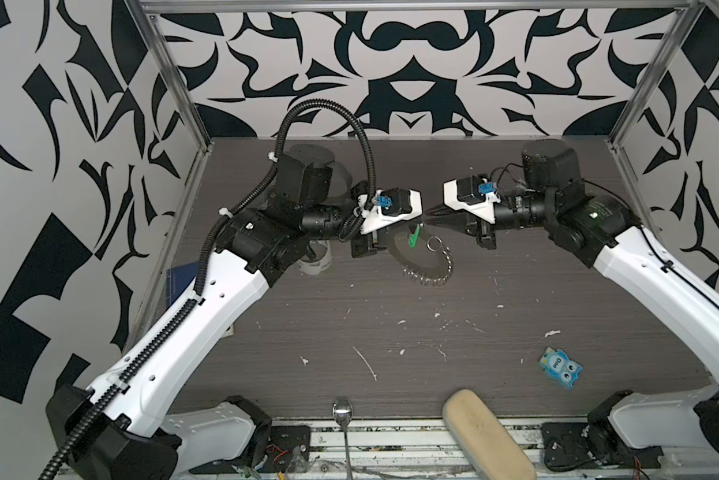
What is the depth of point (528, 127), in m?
1.258
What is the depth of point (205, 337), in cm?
45.1
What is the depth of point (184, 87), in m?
1.124
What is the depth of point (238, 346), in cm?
89.7
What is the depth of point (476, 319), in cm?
90.6
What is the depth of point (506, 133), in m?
1.271
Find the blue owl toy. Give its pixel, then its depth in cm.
(555, 363), 83.1 cm
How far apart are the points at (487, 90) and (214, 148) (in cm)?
76.4
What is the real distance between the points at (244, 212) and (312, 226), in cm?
8.9
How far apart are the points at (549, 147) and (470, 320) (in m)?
0.476
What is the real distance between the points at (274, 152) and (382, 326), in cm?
51.6
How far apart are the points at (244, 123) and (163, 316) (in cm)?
86.6
